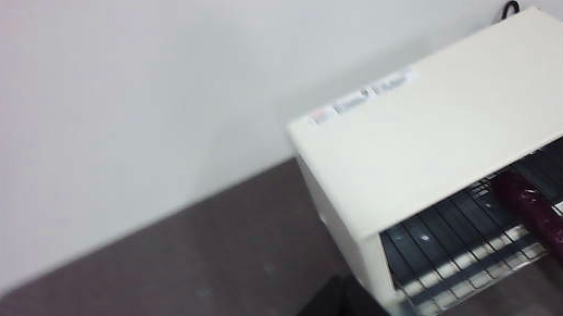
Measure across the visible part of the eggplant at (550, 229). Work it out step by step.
Physical size ≈ 3.4 cm
Edges: (539, 240), (561, 219)
Apparent size = sqrt((561 - 539)^2 + (240 - 219)^2) = 30 px
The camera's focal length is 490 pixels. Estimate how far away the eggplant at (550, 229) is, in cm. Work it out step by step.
Distance = focal length * physical size / apparent size = 490 * 3.4 / 30 = 55.5 cm
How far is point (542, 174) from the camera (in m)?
0.638
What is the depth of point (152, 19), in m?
0.607
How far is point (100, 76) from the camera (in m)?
0.625
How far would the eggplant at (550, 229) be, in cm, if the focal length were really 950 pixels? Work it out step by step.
Distance = focal length * physical size / apparent size = 950 * 3.4 / 30 = 107.7 cm
